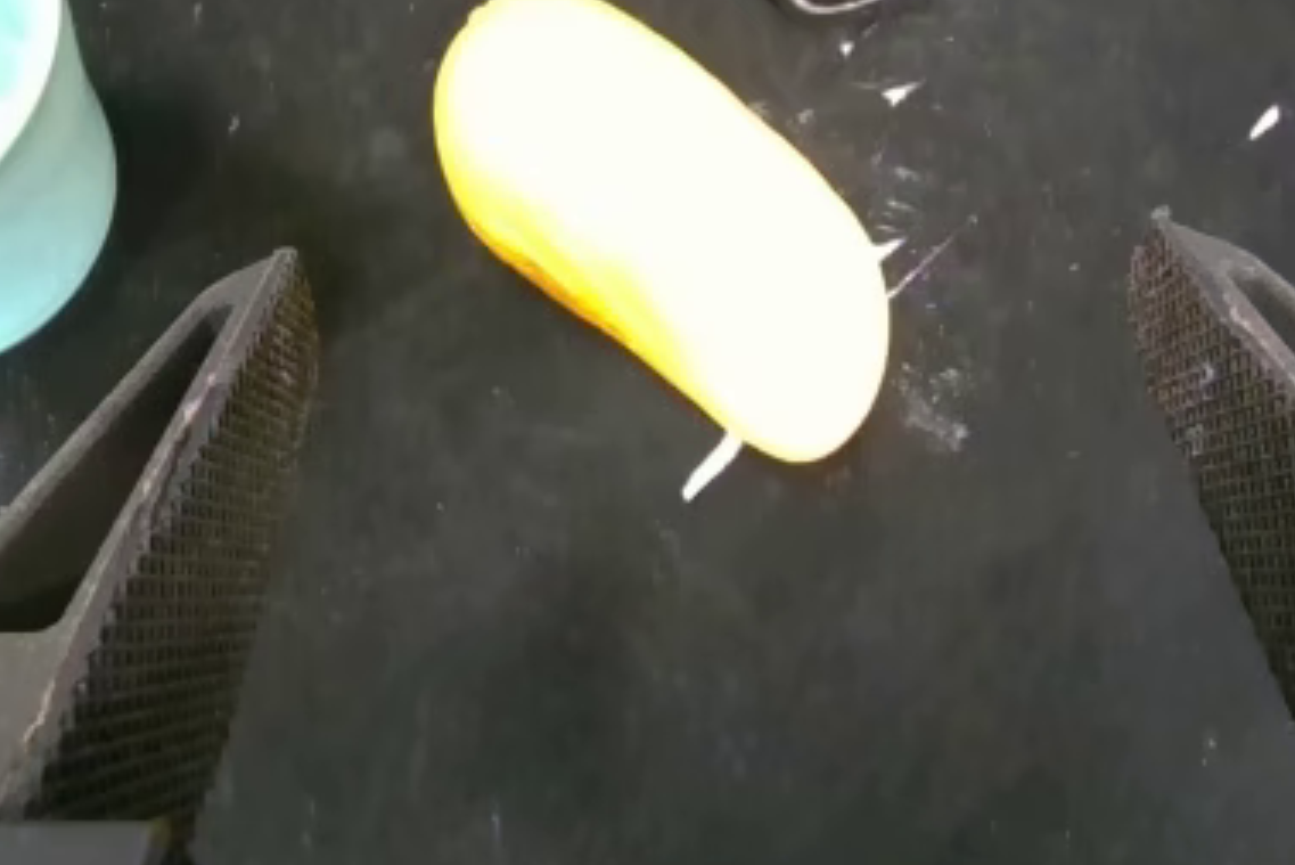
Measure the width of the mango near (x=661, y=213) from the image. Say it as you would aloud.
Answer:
Six centimetres.
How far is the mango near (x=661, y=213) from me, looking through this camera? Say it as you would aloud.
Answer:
Twenty-two centimetres.
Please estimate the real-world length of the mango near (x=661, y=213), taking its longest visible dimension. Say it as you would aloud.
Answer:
Twelve centimetres.
